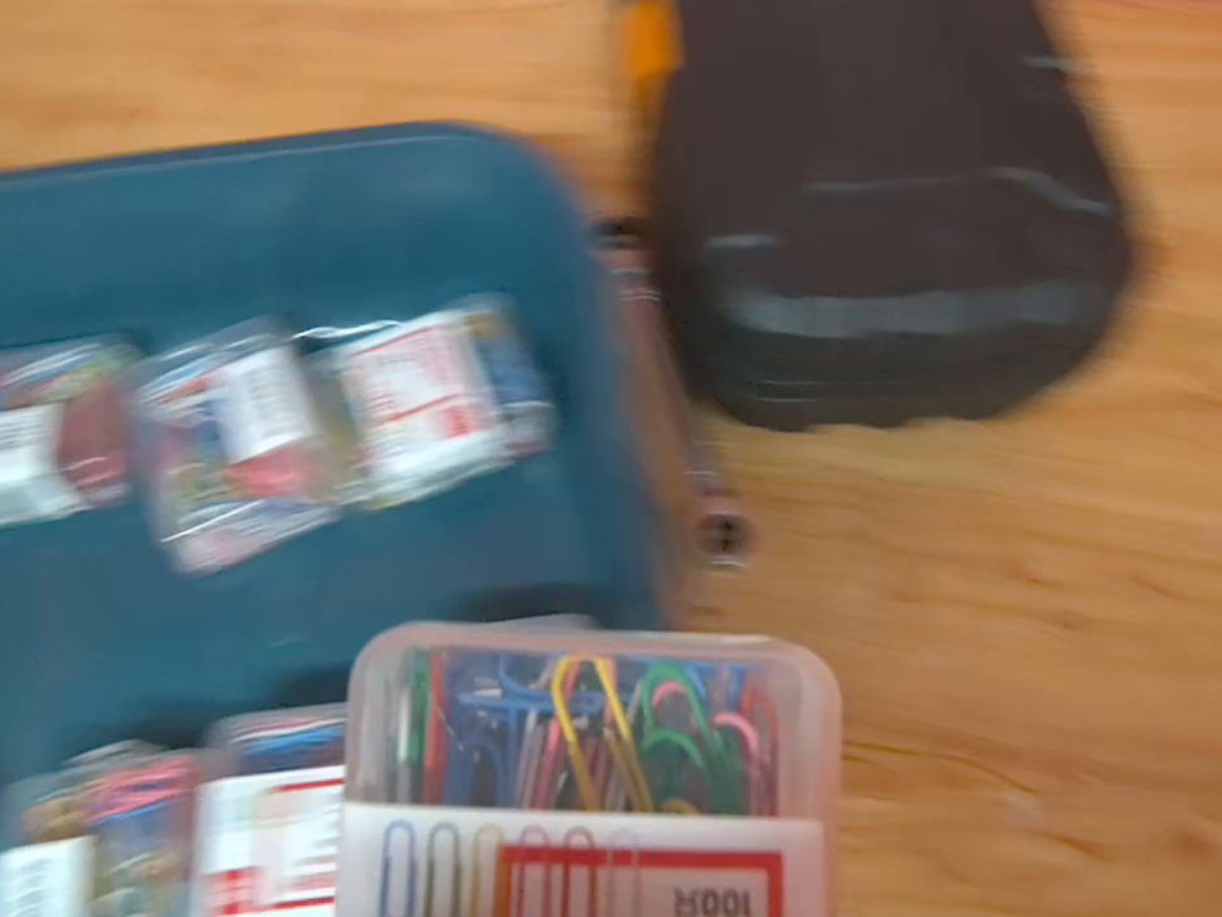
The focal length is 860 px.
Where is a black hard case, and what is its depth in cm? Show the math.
Position in the image: (861, 134)
Edge pixels: (643, 123), (1075, 82)
Span in the image = sqrt((1075 - 643)**2 + (123 - 82)**2) = 434 px
Actual span ~ 13.8 cm
Distance from the camera = focal length * actual span / span in the image = 860 * 13.8 / 434 = 27.3 cm
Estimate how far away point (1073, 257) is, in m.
0.247
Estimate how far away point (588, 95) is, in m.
0.373
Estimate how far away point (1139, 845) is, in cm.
24.5
